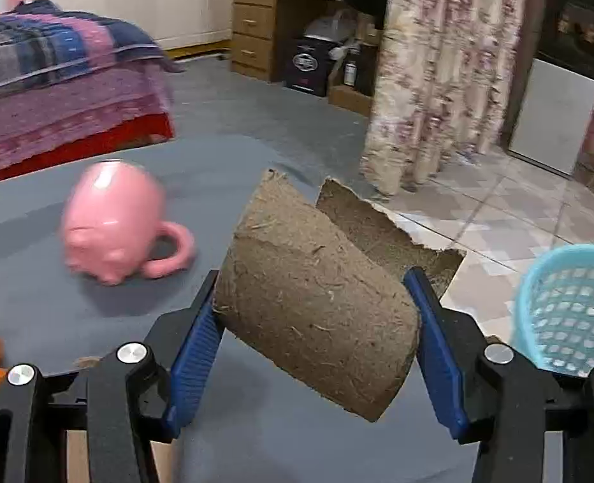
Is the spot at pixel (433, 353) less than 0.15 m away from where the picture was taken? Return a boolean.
True

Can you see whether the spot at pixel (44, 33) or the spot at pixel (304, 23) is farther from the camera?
The spot at pixel (304, 23).

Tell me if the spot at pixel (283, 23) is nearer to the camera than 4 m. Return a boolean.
True

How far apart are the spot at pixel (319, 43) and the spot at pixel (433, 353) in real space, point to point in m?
2.203 m.

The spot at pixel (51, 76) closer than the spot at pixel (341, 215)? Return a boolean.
False

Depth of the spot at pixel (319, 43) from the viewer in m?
1.984 m.

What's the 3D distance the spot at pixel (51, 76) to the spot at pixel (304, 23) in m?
1.675 m.

